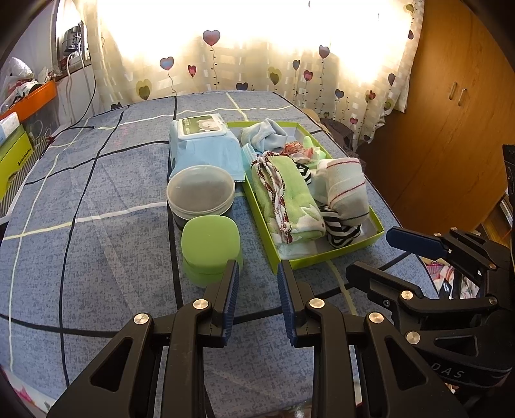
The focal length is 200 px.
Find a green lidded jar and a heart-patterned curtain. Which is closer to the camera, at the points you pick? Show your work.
Green lidded jar: pixel (211, 248), depth ≈ 15.0 cm
Heart-patterned curtain: pixel (257, 64), depth ≈ 56.6 cm
Depths: 15.0 < 56.6
Answer: green lidded jar
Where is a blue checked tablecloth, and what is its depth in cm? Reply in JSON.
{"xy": [97, 264], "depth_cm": 17.4}
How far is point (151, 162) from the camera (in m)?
0.292
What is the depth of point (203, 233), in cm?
15.7
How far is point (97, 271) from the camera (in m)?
0.169
